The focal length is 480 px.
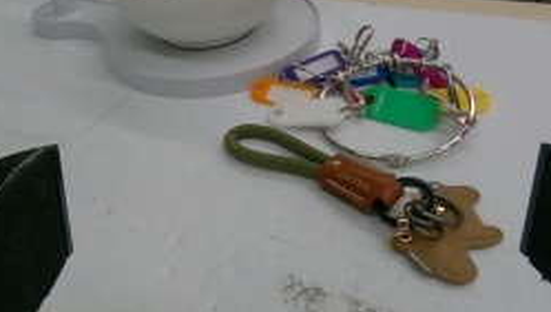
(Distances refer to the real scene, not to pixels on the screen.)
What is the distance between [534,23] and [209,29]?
248mm

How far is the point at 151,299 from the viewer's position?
20.2cm

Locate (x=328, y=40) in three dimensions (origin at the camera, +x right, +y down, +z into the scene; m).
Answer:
(0.040, -0.088, 0.368)

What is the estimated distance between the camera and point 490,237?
0.718 feet

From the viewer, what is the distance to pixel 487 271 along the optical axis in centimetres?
20.9

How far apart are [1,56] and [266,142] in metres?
0.253

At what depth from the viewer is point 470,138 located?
0.274 meters

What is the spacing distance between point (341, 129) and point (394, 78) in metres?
0.059

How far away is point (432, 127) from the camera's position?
279mm

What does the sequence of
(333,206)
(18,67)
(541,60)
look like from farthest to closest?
(18,67) > (541,60) > (333,206)

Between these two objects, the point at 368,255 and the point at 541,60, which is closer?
the point at 368,255

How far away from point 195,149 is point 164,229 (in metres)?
0.061

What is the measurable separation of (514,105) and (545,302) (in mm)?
137

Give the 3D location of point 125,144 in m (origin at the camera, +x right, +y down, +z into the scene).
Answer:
(-0.090, -0.007, 0.282)

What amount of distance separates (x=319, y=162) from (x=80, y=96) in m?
0.179

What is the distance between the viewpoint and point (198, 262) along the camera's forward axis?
0.217 metres

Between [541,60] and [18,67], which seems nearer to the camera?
[541,60]

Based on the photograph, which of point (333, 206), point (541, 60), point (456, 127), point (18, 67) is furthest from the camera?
point (18, 67)

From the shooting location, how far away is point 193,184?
0.255 m

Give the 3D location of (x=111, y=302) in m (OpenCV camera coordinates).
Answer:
(-0.070, 0.062, 0.202)

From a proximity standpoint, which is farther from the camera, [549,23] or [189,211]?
[549,23]

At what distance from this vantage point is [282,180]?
0.254 metres

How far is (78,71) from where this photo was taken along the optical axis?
35.3 centimetres
